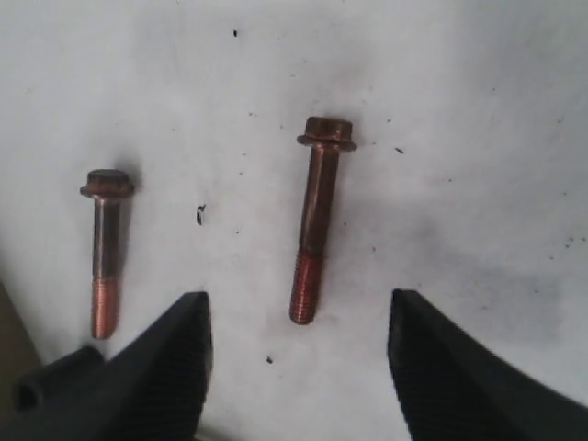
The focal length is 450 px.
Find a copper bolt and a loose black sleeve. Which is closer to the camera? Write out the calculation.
Copper bolt: pixel (315, 221), depth ≈ 15.6 cm
Loose black sleeve: pixel (46, 390), depth ≈ 18.0 cm
Compare the depths: 15.6 < 18.0
Closer: copper bolt
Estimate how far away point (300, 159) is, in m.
0.163
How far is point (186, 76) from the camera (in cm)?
17.4
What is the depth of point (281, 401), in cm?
17.7
